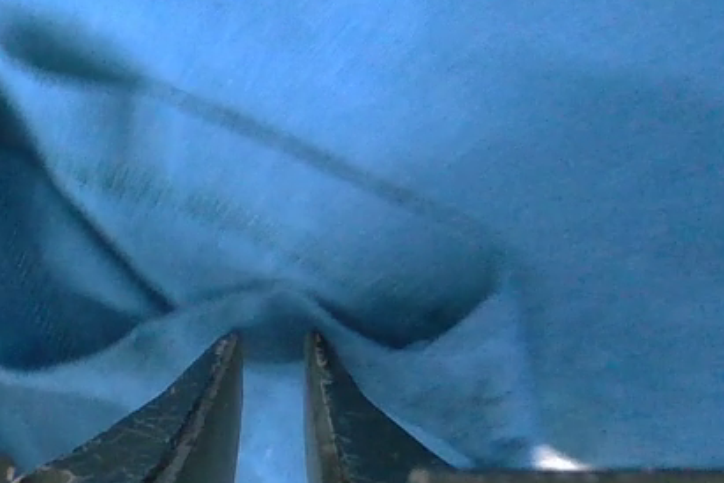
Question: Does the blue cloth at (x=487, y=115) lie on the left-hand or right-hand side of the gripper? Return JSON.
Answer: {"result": "right"}

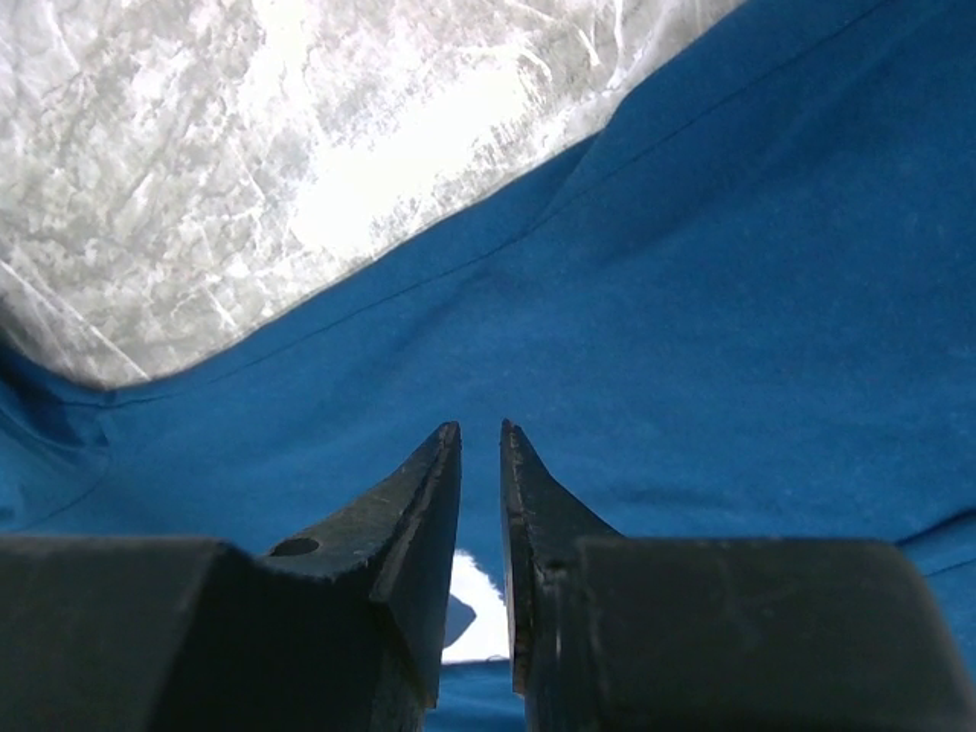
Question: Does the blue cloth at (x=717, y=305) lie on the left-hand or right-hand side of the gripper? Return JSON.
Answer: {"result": "right"}

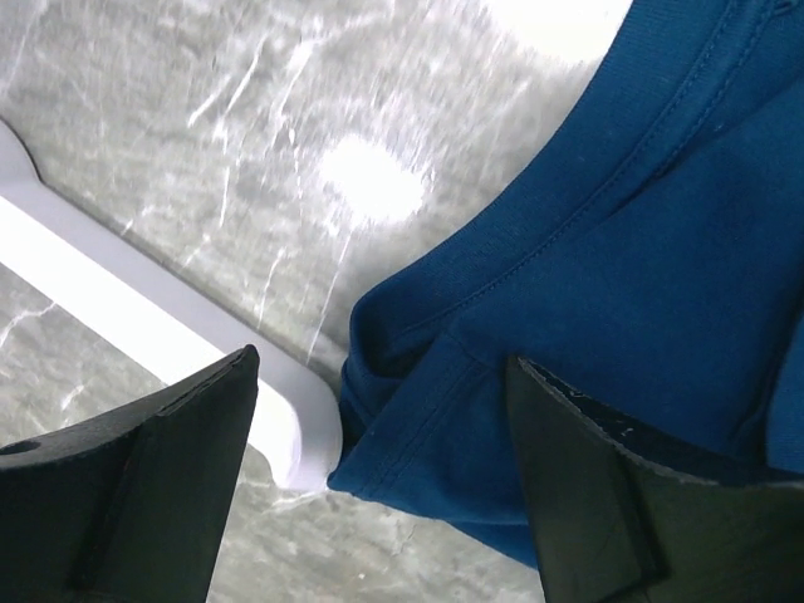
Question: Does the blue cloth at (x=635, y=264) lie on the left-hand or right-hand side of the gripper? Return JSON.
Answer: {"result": "right"}

